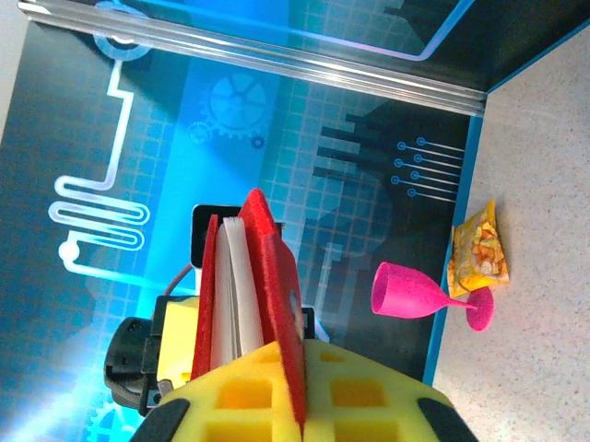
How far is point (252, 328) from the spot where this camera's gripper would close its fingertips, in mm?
15

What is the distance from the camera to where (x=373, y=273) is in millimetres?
745

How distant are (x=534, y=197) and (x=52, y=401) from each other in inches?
36.64

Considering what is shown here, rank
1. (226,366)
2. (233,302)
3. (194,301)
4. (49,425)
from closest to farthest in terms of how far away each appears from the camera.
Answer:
(226,366) → (233,302) → (194,301) → (49,425)

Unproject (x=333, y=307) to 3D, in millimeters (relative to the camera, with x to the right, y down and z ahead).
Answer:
(75, 169, 739)

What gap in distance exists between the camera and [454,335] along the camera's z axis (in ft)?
2.083

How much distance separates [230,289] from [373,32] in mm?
636

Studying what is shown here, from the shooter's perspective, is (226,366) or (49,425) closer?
(226,366)

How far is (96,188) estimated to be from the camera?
2.395 feet

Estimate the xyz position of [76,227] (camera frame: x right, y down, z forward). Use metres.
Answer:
(-0.445, 0.007, 0.725)

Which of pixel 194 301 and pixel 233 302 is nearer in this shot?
pixel 233 302

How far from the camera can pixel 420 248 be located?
0.751 metres

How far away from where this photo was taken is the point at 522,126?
0.560 meters

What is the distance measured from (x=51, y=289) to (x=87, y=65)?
1.521ft

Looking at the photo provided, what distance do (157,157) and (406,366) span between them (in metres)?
0.670

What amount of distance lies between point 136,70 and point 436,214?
0.692 metres

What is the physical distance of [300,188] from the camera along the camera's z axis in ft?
2.445

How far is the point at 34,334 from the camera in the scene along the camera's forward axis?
2.342ft

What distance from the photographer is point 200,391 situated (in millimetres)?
66

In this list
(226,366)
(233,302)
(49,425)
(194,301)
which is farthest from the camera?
(49,425)

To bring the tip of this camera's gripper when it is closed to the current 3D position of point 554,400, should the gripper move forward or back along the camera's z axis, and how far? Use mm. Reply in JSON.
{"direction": "forward", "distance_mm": 303}

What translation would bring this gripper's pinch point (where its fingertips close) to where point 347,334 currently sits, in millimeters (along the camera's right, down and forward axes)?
(102, 191, 646)

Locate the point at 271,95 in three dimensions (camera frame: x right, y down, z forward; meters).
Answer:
(-0.052, -0.270, 0.750)

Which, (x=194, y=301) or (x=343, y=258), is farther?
(x=343, y=258)

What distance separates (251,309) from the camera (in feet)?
0.330

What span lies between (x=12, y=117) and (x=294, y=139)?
57.4 centimetres

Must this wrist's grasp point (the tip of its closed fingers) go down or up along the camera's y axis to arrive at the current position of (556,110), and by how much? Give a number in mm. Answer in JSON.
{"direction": "up", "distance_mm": 191}
